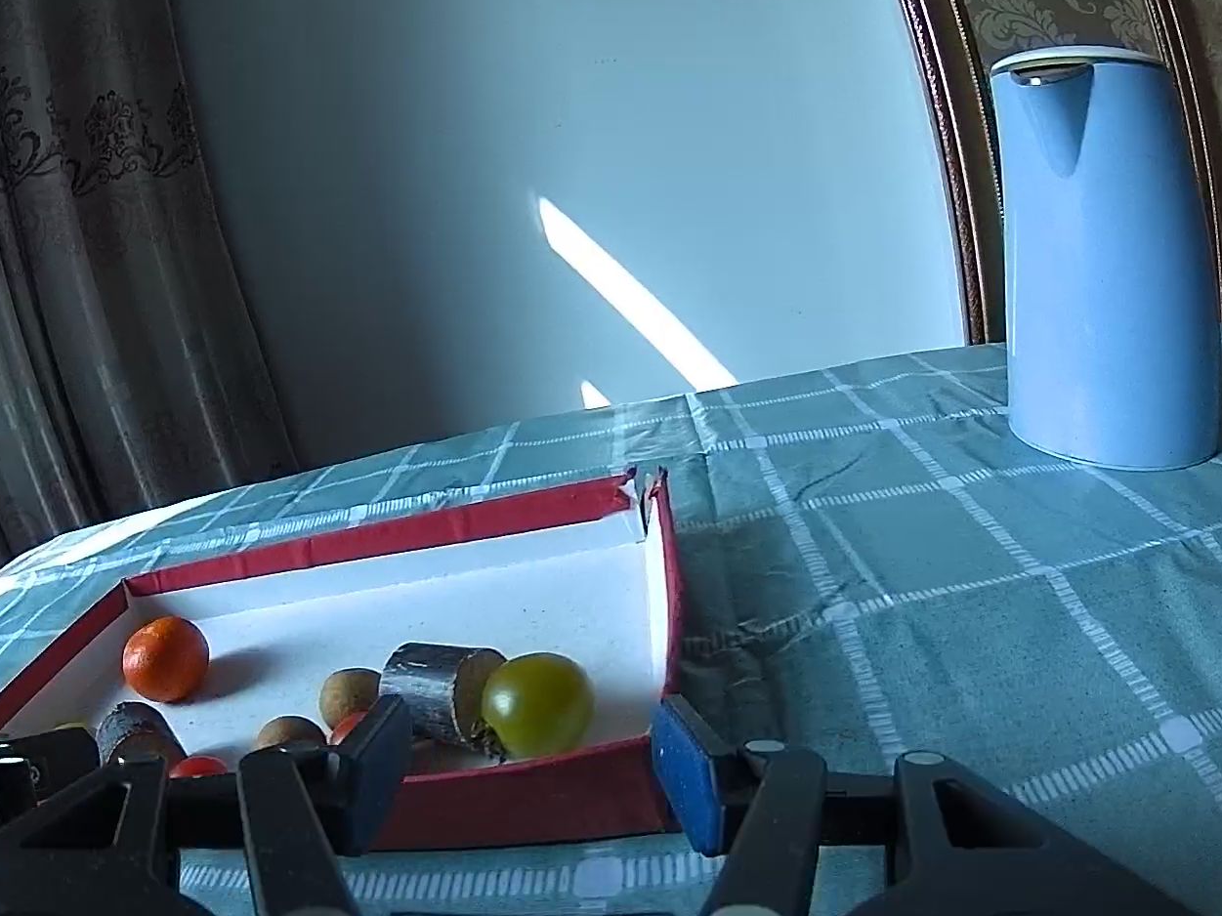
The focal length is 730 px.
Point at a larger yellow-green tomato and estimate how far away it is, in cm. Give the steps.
Position in the image: (537, 703)
Opposite edges: (483, 713), (592, 695)
Apparent span = √((592 − 483)² + (713 − 695)²) = 110 px
Actual span ≈ 3.4 cm
Depth = focal length × actual span / apparent span = 730 × 3.4 / 110 = 22.6 cm
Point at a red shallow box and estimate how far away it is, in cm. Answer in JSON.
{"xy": [569, 570], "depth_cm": 34.4}
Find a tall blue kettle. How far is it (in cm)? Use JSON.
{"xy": [1113, 298], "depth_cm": 27.3}
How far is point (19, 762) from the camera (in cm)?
13.9
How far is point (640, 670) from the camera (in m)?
0.26
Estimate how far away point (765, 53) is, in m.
0.81
